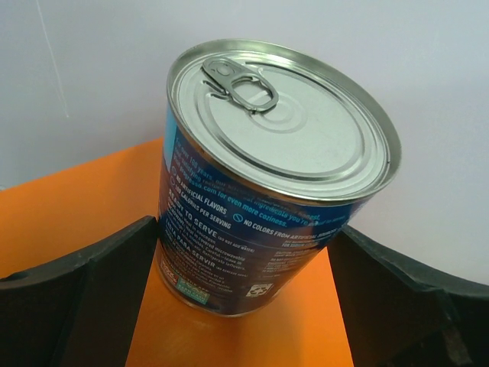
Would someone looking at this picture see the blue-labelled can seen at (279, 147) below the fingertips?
no

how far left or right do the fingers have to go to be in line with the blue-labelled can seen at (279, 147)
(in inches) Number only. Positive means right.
0.5

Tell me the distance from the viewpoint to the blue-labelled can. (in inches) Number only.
3.5

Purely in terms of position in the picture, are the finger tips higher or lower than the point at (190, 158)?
lower

